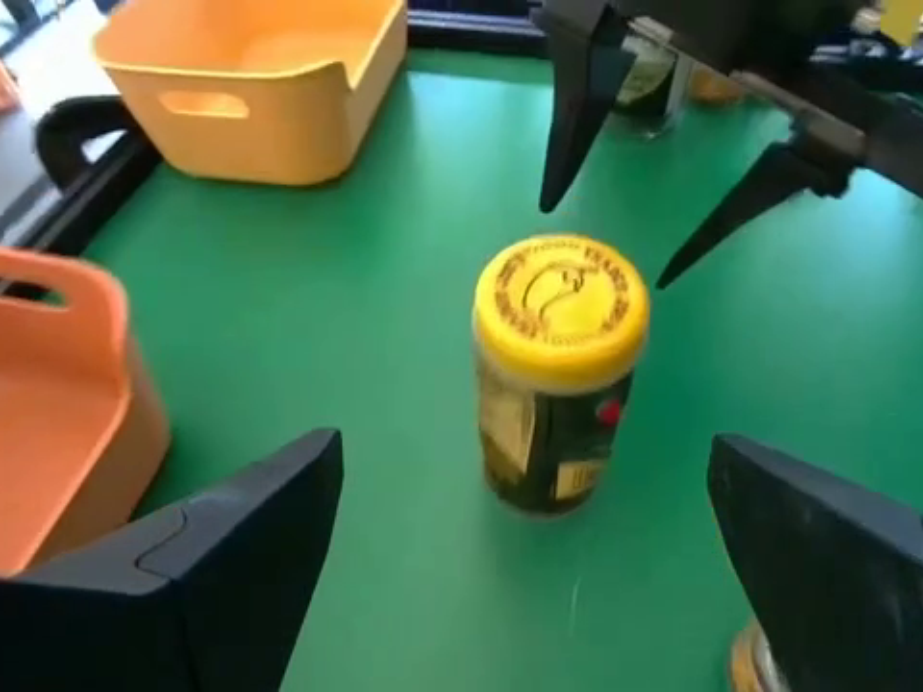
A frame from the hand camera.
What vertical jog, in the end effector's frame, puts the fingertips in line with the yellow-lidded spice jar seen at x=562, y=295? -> Up by 1.0 cm.
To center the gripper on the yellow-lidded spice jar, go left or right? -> Right.
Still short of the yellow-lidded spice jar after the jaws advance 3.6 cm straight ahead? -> Yes.
